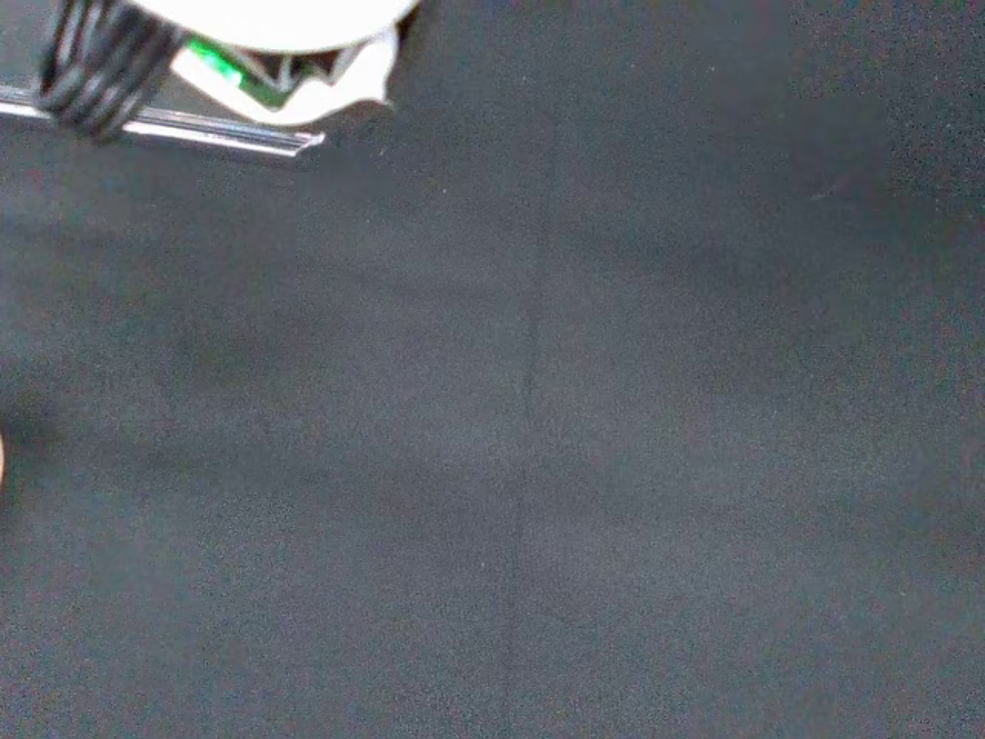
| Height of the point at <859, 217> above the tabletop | 0 millimeters. |
